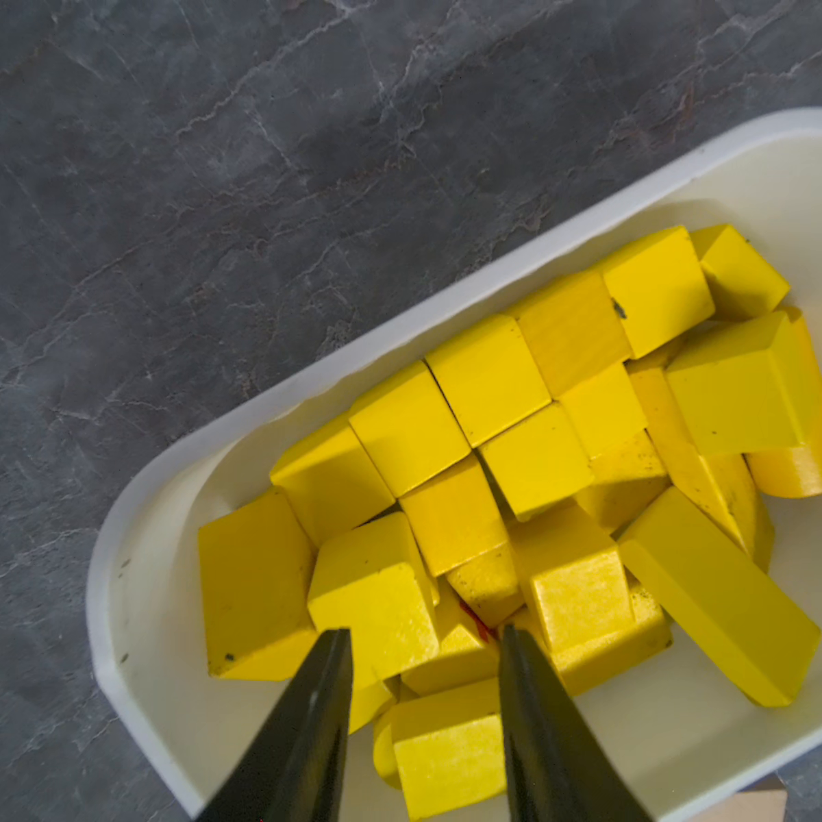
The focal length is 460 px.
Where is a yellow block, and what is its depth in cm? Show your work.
Pixel: (742, 620)
Edges: (689, 635), (757, 567)
Span in pixels = sqrt((757 - 689)**2 + (635 - 567)**2) = 96 px
True span ~ 3.2 cm
Depth = focal length * true span / span in pixels = 460 * 3.2 / 96 = 15.3 cm
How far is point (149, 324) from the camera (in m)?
0.17
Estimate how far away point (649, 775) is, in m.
0.15
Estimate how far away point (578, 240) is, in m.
0.11
